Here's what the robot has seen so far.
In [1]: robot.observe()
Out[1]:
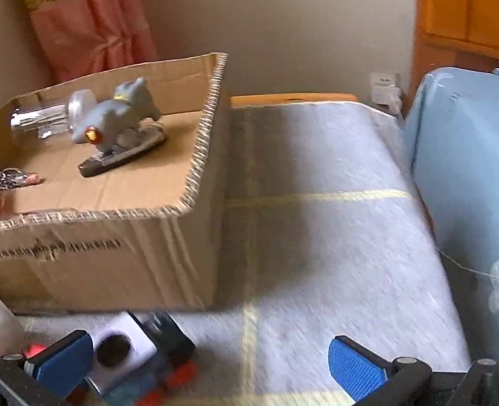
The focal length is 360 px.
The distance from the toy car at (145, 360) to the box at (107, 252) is 0.058 m.
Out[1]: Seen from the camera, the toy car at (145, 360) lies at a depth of 0.137 m.
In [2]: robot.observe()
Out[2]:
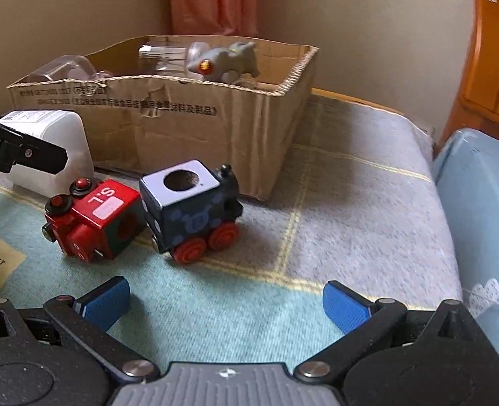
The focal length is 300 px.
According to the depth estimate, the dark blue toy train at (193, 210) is 0.139 m from the camera.
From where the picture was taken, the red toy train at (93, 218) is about 0.147 m away.
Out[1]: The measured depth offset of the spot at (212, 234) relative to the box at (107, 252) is 0.036 m.
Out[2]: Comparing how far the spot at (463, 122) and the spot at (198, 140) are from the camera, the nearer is the spot at (198, 140).
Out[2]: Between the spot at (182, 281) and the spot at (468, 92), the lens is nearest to the spot at (182, 281).
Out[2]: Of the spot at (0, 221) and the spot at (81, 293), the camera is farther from the spot at (0, 221).
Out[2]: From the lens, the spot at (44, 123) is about 0.155 m away.
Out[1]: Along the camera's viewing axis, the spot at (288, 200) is 0.279 m out.
